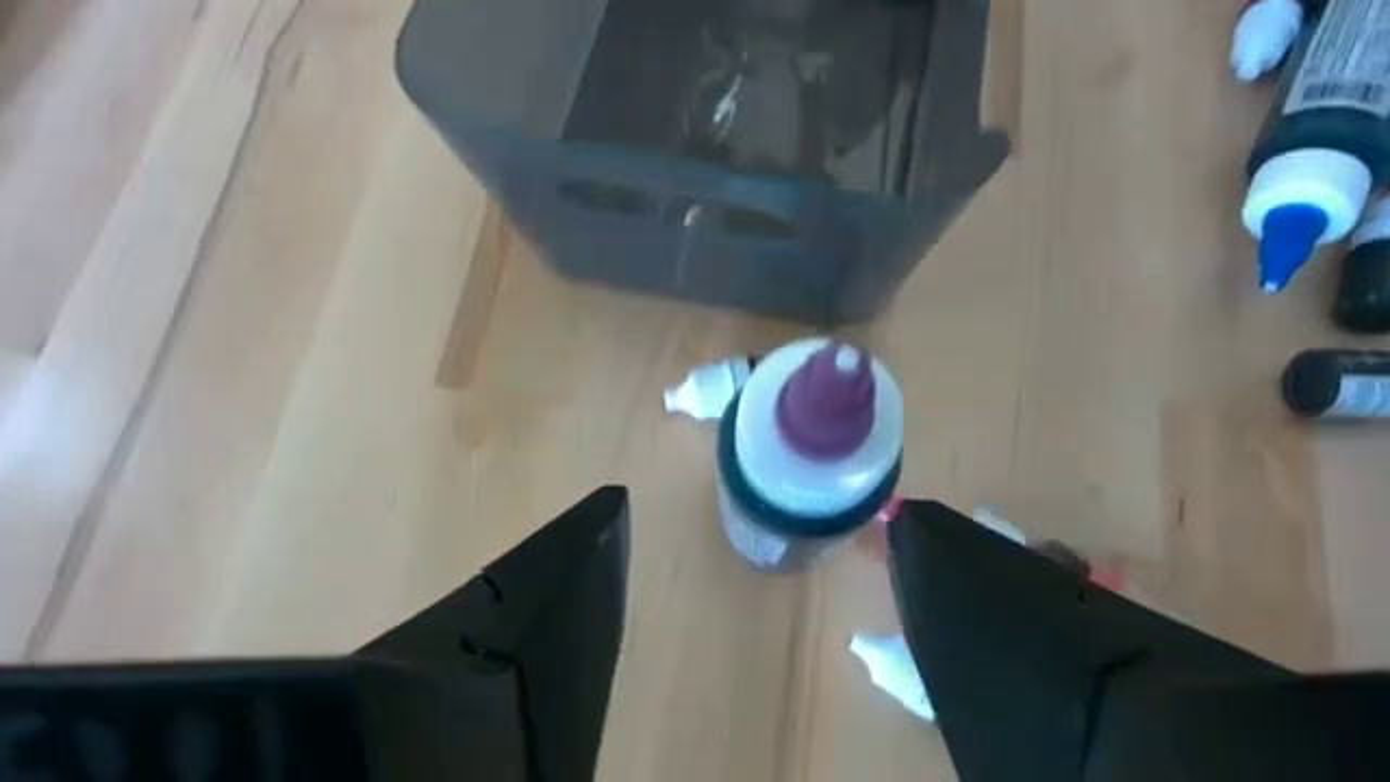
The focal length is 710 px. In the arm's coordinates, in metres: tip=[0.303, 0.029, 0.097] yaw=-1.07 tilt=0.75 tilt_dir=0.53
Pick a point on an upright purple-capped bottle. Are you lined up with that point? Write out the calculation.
Upright purple-capped bottle: at (809, 444)
Spot straight below the gripper: (749, 605)
Error right in the picture ≈ 0.010 m
Error up in the picture ≈ 0.015 m
Picture right, in the arm's axes = (cos(yaw), sin(yaw)) = (cos(-1.07), sin(-1.07)) = (0.480, -0.877)
Picture up, in the arm's axes = (-sin(yaw), cos(yaw)) = (0.877, 0.480)
Move = error right * picture right + error up * picture up = 0.010 * (0.480, -0.877) + 0.015 * (0.877, 0.480) = (0.018, -0.002) m
New position = tip + move = (0.303, 0.029) + (0.018, -0.002) = (0.321, 0.027) m
Length of the move = sqrt(0.018^2 + (-0.002)^2) = 0.018 m
Lined up (within 0.02 m)? 0.018 < 0.02, so yes
